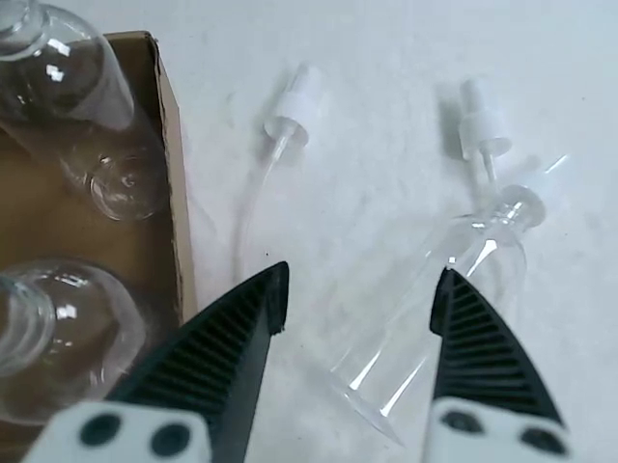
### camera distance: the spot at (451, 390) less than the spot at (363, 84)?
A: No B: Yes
B

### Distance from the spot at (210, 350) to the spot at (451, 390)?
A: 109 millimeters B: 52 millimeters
B

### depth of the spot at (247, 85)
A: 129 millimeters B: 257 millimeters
B

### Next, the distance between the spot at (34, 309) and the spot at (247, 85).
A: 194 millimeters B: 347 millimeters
A

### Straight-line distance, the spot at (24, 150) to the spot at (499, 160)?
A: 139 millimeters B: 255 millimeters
B

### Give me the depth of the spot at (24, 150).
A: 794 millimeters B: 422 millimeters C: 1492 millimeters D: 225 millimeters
D

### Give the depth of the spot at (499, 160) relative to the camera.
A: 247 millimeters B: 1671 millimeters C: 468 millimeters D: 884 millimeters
A

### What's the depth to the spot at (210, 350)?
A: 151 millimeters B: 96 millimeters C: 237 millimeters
B

